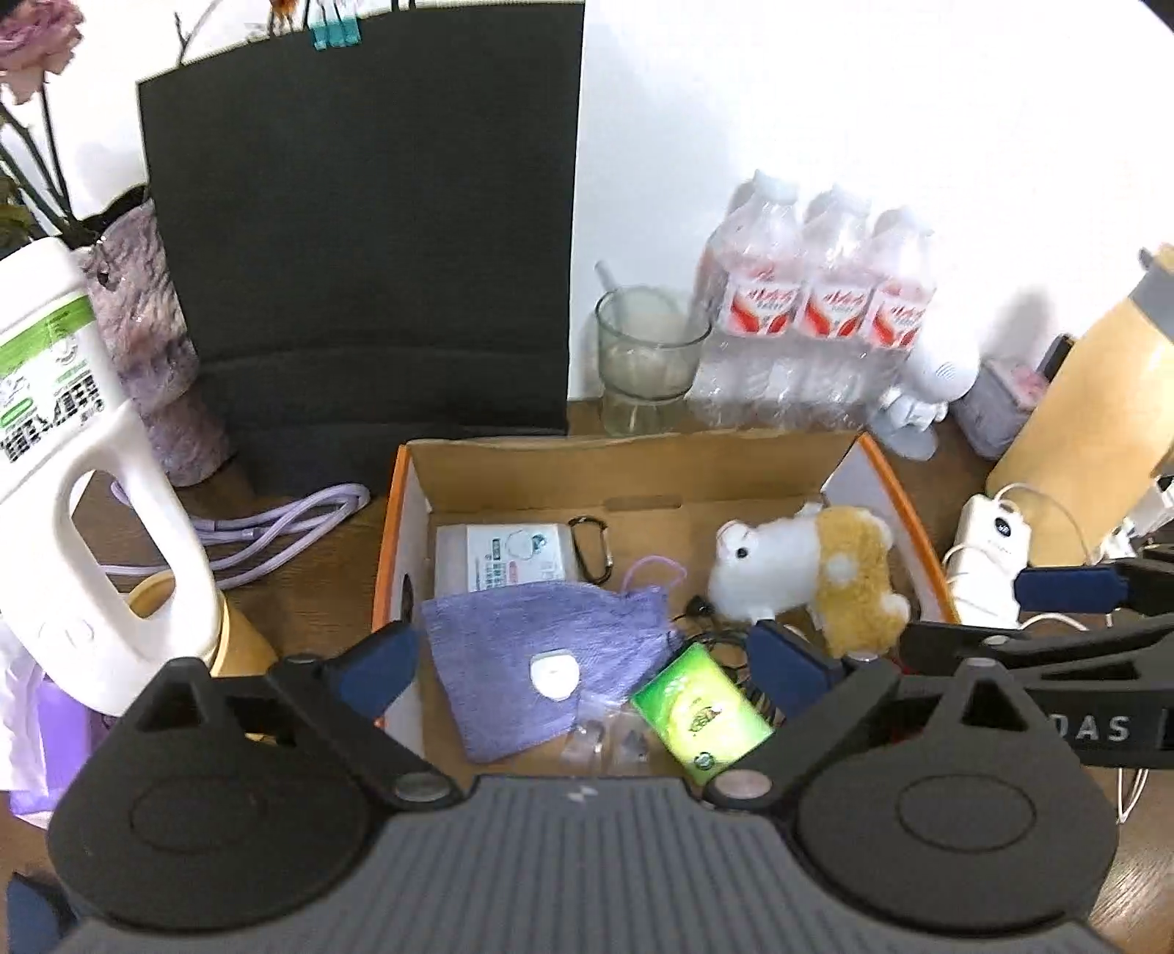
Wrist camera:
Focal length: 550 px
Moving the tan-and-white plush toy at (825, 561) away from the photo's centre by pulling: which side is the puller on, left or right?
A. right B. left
A

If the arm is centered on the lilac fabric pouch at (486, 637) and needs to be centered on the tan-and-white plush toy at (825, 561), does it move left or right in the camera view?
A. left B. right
B

